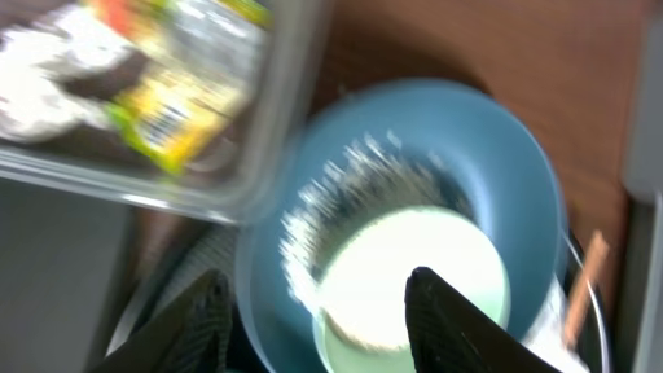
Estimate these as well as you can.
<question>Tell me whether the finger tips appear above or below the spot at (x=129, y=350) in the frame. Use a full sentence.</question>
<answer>The finger tips appear above the spot at (x=129, y=350) in the frame.</answer>
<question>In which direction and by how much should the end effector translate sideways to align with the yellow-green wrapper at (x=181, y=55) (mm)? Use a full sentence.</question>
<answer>The horizontal offset in the image from the tool tip to the yellow-green wrapper at (x=181, y=55) is 74 mm to the left.</answer>
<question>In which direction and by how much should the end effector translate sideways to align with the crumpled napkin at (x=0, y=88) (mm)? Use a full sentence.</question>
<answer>The horizontal offset in the image from the tool tip to the crumpled napkin at (x=0, y=88) is 166 mm to the left.</answer>
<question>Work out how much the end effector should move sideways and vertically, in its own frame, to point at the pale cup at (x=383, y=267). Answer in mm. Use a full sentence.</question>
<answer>To center the pale cup at (x=383, y=267) on the tool axis, the gripper moves 39 mm to the right and 107 mm down.</answer>
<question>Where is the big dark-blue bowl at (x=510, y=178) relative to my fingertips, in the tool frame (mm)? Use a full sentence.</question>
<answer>Measured from the fingertips in gripper coordinates, the big dark-blue bowl at (x=510, y=178) lies 125 mm to the right, 70 mm down and 165 mm forward.</answer>
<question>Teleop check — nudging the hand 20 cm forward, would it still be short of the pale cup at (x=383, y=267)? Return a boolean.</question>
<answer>False</answer>
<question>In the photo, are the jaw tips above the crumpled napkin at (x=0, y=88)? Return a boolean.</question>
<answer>False.</answer>
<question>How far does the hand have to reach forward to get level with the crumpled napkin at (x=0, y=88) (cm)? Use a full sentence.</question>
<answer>The remaining forward travel before the fingers are even with the crumpled napkin at (x=0, y=88) is 13.6 cm.</answer>
